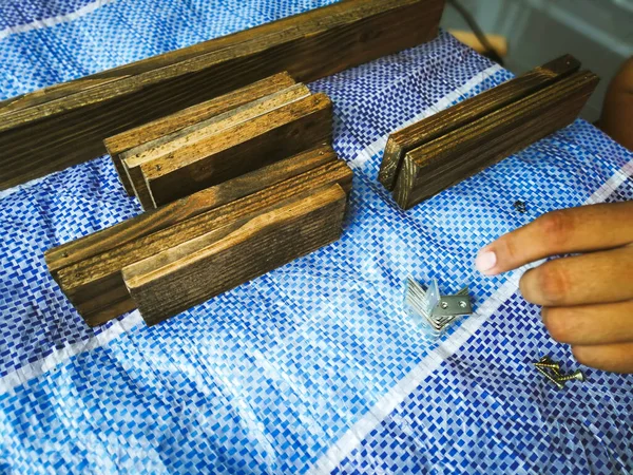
camera-to-wooden plank @ x=142, y=247 distance (m): 0.446
